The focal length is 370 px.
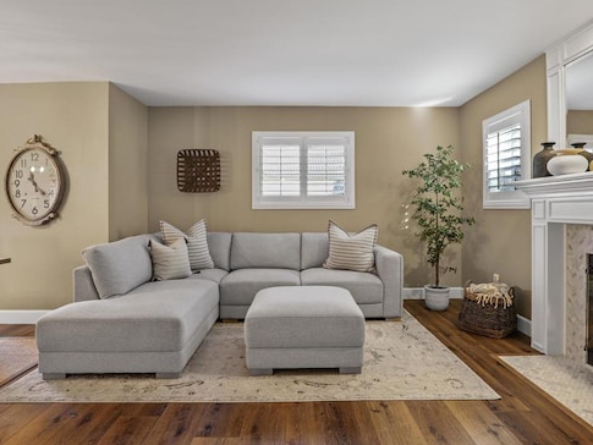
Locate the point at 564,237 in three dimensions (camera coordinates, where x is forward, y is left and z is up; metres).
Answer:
(2.95, -2.17, -0.12)

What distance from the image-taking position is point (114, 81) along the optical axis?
377 cm

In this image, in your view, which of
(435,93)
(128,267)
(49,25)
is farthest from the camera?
(435,93)

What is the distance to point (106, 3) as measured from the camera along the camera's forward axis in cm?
230

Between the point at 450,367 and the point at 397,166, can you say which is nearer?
the point at 450,367

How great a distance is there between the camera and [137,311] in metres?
2.58

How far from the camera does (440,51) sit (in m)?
3.03

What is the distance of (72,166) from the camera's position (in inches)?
148

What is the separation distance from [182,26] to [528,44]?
2712 mm

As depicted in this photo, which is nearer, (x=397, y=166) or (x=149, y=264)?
(x=149, y=264)

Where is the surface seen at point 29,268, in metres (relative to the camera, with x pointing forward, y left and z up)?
(3.82, 2.75, -0.47)

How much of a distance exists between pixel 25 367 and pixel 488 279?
4.39m

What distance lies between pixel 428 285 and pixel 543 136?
7.05ft

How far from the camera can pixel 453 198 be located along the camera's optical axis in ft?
15.1

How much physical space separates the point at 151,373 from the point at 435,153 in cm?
403

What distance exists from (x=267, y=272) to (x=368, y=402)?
2056 mm

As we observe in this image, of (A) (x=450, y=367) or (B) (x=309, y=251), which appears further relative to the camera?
(B) (x=309, y=251)

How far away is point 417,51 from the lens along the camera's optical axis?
3042 millimetres

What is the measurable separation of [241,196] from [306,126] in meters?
1.24

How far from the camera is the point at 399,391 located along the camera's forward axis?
2395mm

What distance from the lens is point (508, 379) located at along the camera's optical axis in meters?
2.56

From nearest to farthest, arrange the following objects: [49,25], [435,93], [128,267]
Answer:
1. [49,25]
2. [128,267]
3. [435,93]

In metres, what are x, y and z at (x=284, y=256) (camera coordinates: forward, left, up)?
(4.42, 0.15, -0.40)
